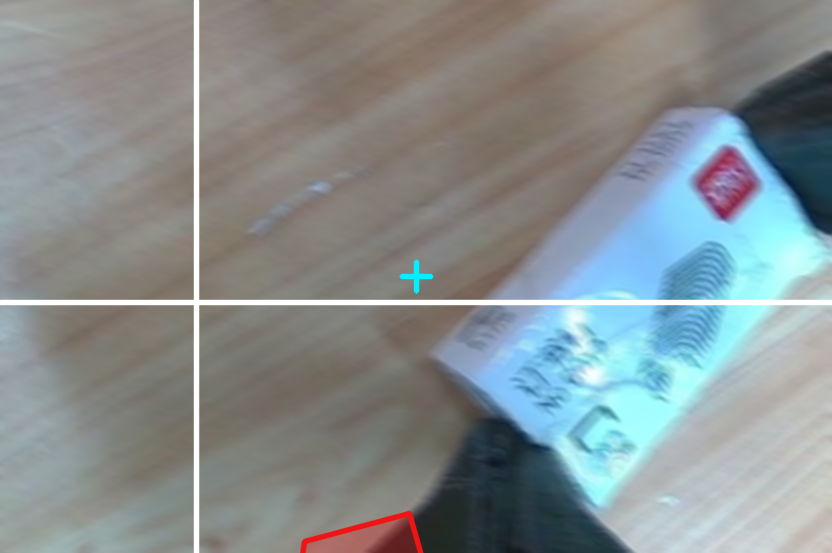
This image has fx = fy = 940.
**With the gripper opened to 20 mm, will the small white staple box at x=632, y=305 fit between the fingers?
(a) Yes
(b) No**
(b)

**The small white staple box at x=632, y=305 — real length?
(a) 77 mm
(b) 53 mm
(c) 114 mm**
(b)

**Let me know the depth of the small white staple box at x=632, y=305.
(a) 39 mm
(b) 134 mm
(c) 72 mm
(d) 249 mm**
(b)

